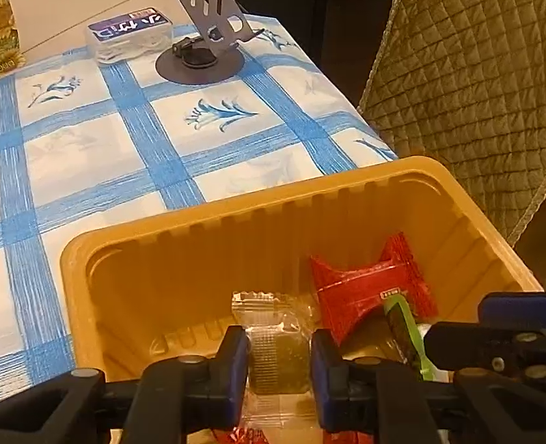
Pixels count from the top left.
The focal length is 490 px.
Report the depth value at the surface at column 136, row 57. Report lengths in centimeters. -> 47.0 centimeters
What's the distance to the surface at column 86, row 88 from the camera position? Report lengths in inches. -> 16.9 inches
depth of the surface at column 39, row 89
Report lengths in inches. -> 16.9 inches
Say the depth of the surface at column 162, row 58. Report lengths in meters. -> 0.467 meters
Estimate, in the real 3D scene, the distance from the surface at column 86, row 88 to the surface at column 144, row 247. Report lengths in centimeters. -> 27.1 centimeters
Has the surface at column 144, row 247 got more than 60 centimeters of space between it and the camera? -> nope
